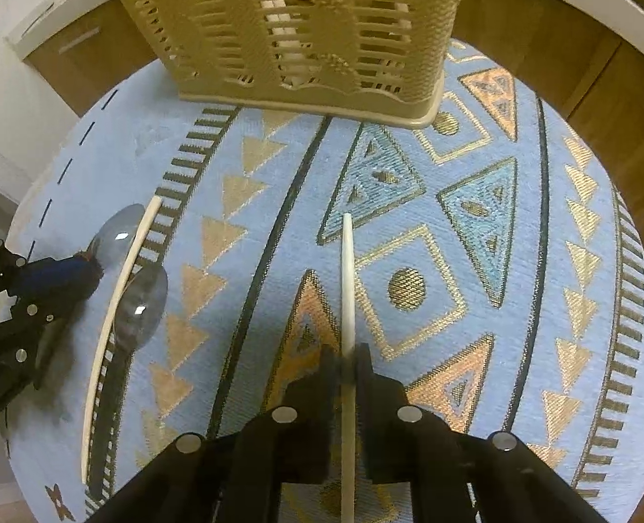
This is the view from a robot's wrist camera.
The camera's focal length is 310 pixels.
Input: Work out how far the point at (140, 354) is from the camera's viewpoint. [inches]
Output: 5.5 in
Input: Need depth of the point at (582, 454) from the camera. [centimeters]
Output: 9.2 cm
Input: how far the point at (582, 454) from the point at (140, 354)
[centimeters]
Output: 24.5 cm
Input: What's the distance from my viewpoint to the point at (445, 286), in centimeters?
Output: 12.9 cm
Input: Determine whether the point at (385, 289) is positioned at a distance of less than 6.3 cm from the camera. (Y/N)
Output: N
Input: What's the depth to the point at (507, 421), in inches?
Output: 4.2 in
